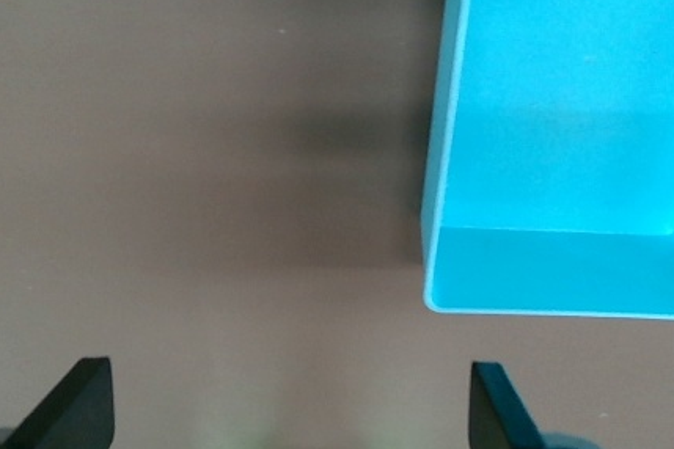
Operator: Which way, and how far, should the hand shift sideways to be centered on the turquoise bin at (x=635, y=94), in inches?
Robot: 9.5in to the right, roughly.
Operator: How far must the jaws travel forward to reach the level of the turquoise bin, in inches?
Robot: Looks like 12.1in.
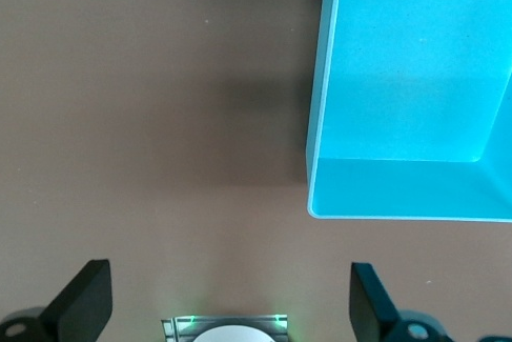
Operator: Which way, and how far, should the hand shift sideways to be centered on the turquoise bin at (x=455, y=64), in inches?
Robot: 8.9in to the right, roughly.
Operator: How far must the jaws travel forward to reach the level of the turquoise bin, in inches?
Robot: Looks like 11.4in.
